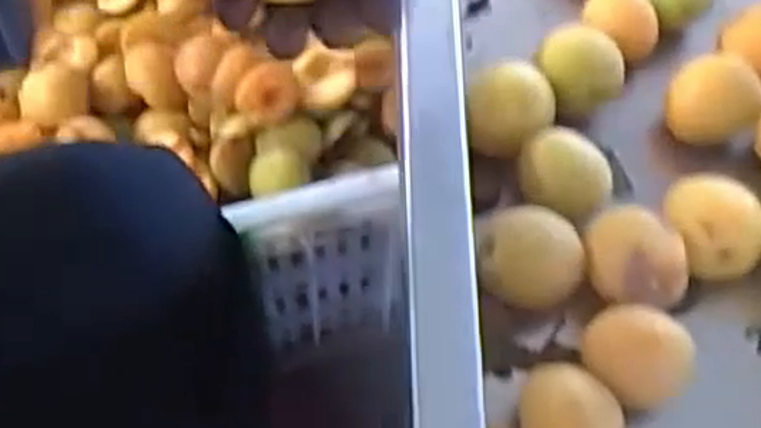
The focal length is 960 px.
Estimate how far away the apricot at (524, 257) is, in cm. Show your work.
Opposite edges: (477, 257), (585, 257)
Physical size ≈ 4.5 cm
Size in pixels = 585 - 477 = 108 px
Depth = focal length * physical size / size in pixels = 960 * 4.5 / 108 = 40.0 cm
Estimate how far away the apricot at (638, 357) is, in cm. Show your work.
Opposite edges: (580, 353), (696, 353)
Physical size ≈ 4.6 cm
Size in pixels = 696 - 580 = 116 px
Depth = focal length * physical size / size in pixels = 960 * 4.6 / 116 = 38.1 cm
